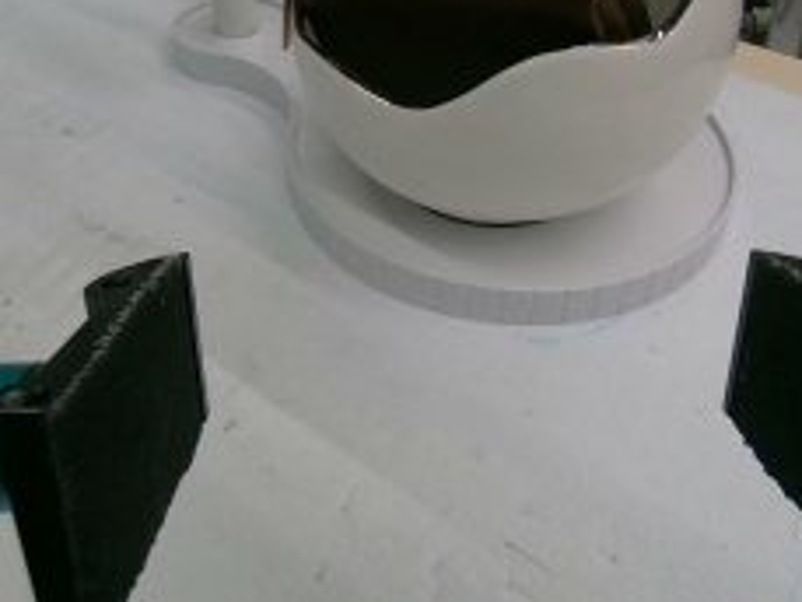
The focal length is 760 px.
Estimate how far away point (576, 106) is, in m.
0.191
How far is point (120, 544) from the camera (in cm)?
8.4
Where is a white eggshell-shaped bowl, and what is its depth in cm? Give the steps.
Position in the image: (558, 134)
Edges: (354, 162), (740, 4)
Size in pixels = sqrt((740 - 354)^2 + (162 - 4)^2) = 417 px
Real size ≈ 11.4 cm
Depth = focal length * real size / size in pixels = 760 * 11.4 / 417 = 20.8 cm
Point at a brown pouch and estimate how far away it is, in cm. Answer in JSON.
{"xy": [429, 1], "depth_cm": 20.1}
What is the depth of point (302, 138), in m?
0.285
